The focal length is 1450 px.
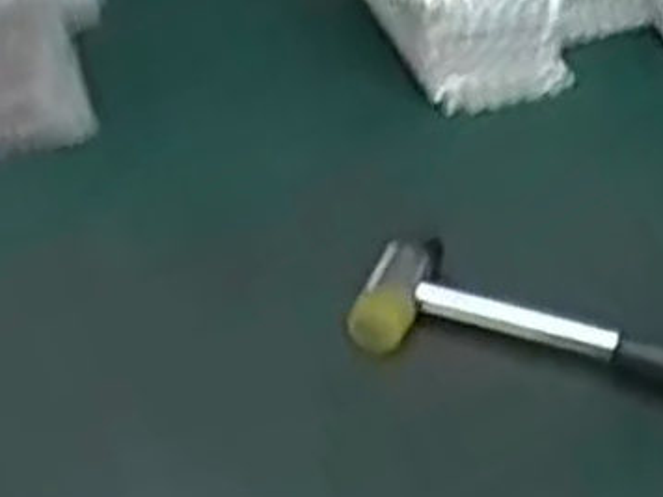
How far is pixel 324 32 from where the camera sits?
2.677 ft

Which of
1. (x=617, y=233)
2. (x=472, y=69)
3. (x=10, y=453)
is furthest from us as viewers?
(x=472, y=69)

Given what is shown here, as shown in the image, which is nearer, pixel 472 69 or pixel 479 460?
pixel 479 460

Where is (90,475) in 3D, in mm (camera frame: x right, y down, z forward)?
(-97, 91, 577)

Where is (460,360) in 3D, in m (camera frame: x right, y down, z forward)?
(0.053, 0.046, 0.598)

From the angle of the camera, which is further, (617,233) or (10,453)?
(617,233)

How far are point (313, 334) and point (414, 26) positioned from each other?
0.195 m

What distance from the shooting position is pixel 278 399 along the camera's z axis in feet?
1.966

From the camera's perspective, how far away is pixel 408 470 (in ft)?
1.936

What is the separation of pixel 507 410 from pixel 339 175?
0.479 feet

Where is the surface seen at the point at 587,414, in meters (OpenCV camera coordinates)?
(0.102, 0.066, 0.581)

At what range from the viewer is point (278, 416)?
23.51 inches

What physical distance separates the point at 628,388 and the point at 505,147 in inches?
6.34

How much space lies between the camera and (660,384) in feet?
1.906

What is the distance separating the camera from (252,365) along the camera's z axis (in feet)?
1.985

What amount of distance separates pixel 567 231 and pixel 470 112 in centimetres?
10.1

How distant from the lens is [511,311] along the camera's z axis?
0.595m

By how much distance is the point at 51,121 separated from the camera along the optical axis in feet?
2.325

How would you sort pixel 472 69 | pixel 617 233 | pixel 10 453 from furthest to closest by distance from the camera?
pixel 472 69 > pixel 617 233 > pixel 10 453

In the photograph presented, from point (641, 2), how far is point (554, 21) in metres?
0.060

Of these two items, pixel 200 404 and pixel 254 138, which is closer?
pixel 200 404

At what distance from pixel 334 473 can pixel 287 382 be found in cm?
4.3

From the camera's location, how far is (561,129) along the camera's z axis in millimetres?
719
